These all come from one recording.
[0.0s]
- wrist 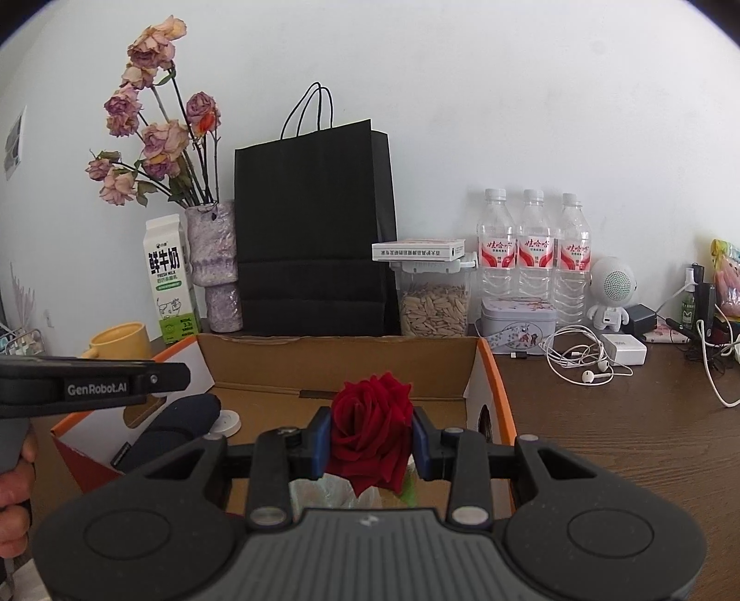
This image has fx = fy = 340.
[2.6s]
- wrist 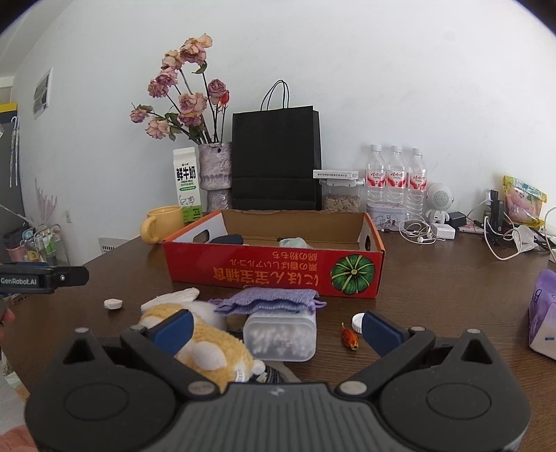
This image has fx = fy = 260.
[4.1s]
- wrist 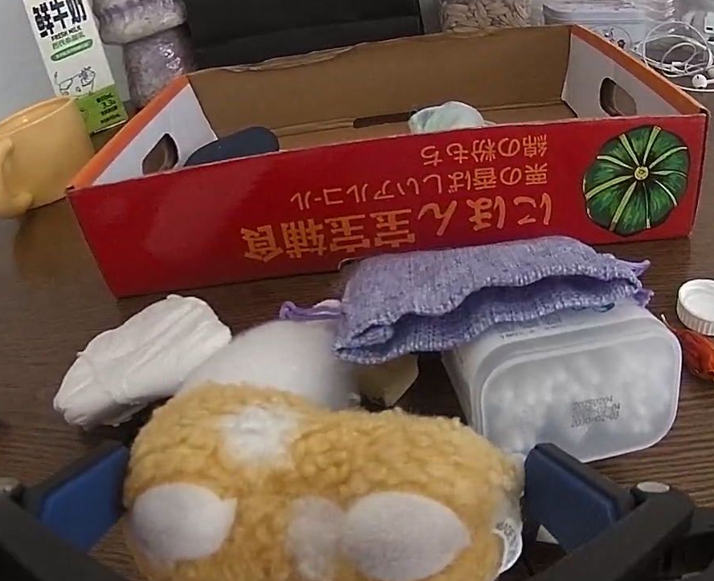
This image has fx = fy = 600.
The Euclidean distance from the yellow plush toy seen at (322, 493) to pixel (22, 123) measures fifty-four centimetres.
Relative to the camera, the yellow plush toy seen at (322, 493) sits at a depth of eleven centimetres.
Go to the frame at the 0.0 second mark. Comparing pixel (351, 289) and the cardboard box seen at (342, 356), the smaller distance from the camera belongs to the cardboard box seen at (342, 356).
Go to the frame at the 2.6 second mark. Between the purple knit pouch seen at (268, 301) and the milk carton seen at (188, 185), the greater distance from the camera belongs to the milk carton.
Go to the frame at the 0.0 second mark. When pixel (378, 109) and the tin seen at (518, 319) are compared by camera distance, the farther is pixel (378, 109).
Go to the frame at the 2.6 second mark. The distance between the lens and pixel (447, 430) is three centimetres.
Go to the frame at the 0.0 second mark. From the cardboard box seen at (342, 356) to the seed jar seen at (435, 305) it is eighteen centimetres.
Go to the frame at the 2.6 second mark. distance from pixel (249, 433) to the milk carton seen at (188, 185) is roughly seventy-nine centimetres
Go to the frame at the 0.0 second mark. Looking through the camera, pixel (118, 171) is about forty-four centimetres away.
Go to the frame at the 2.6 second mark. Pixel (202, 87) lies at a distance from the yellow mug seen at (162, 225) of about fifty-six centimetres.
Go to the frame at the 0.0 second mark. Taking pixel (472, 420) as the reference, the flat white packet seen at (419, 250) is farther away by eleven centimetres.
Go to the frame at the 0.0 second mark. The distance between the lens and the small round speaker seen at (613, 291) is forty-three centimetres.
